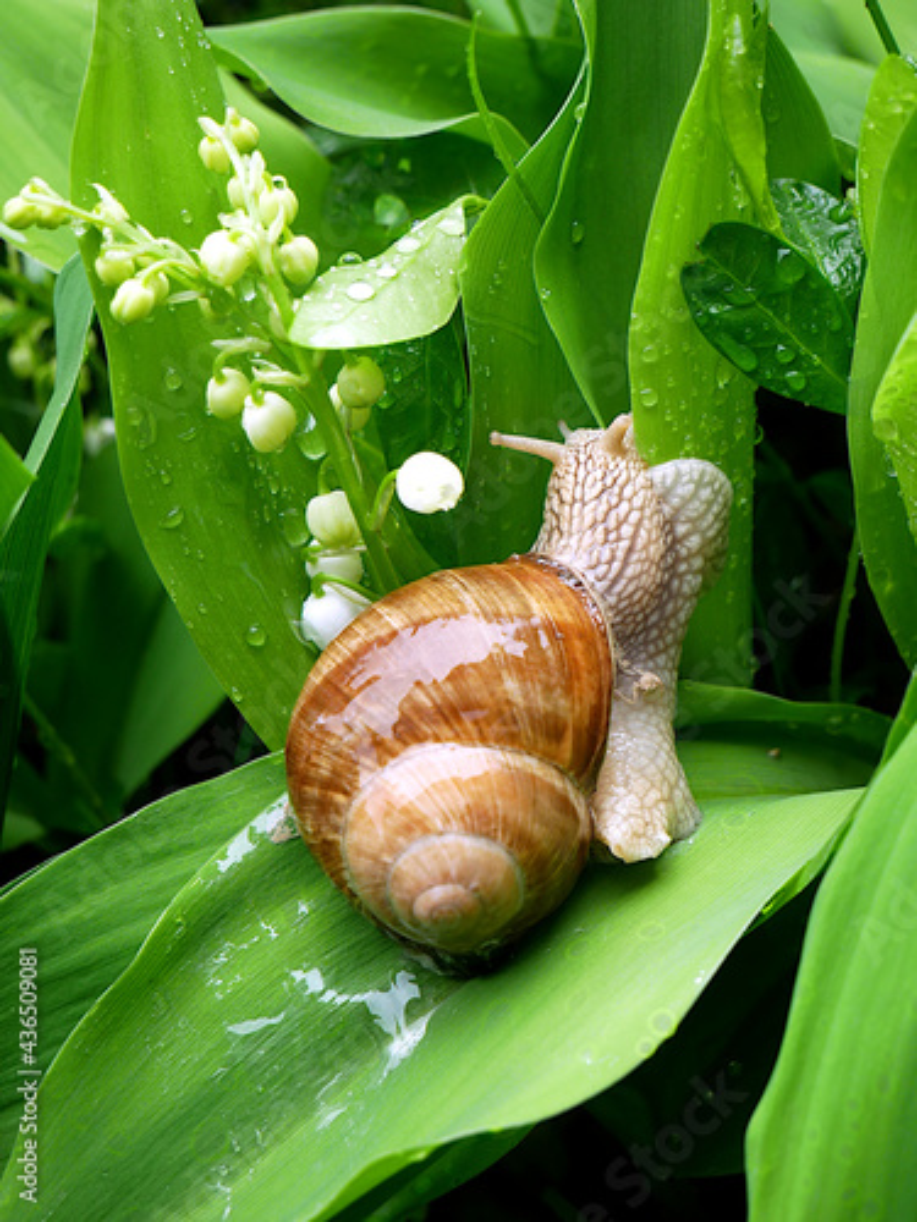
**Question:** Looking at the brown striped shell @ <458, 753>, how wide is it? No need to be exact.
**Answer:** about 4cm

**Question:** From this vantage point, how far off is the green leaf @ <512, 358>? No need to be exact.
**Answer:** about 19cm

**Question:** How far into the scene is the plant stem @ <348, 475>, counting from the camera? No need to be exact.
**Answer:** about 18cm

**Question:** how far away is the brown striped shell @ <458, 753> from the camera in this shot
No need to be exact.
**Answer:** about 17cm

